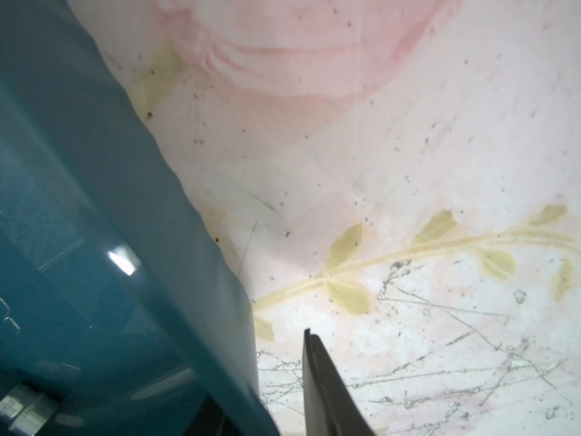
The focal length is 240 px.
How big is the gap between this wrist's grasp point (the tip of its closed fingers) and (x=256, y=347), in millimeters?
45

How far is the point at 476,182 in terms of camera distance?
117 millimetres

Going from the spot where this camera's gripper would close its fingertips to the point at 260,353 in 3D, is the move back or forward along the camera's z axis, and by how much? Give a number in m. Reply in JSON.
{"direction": "forward", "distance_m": 0.040}

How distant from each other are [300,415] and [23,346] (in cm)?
15.5

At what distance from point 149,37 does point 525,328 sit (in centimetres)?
23.3

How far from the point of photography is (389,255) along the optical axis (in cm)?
12.4

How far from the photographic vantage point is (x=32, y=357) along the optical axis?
118 millimetres

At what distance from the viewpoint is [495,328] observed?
150 mm

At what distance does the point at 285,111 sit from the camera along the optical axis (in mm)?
96

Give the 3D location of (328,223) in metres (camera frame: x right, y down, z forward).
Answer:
(0.017, 0.002, 0.115)

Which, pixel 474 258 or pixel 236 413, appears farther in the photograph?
pixel 474 258

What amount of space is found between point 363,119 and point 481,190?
0.220 ft

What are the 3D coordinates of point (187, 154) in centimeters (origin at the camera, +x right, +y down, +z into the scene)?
(-4.2, -2.4, 9.7)

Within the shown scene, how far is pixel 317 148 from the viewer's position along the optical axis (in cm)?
10.2

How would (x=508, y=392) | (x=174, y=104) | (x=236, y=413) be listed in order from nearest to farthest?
(x=236, y=413), (x=174, y=104), (x=508, y=392)

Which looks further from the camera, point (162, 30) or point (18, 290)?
point (18, 290)

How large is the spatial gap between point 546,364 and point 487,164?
0.141 meters

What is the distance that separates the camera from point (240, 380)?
7.0 centimetres

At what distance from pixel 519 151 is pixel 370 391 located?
0.145 meters

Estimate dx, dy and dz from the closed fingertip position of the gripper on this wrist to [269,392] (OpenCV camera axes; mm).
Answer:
(-8, 49, 51)

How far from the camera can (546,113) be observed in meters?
0.110

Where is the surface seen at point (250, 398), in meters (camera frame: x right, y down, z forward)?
(-0.011, 0.045, 0.066)

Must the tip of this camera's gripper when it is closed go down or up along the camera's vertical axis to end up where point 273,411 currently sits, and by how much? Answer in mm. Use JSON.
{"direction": "down", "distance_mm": 64}

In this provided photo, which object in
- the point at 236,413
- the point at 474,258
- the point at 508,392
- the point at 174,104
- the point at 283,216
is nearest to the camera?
the point at 236,413

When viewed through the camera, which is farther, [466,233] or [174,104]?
[466,233]

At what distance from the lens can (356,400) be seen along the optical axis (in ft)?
0.519

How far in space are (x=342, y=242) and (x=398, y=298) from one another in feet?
0.151
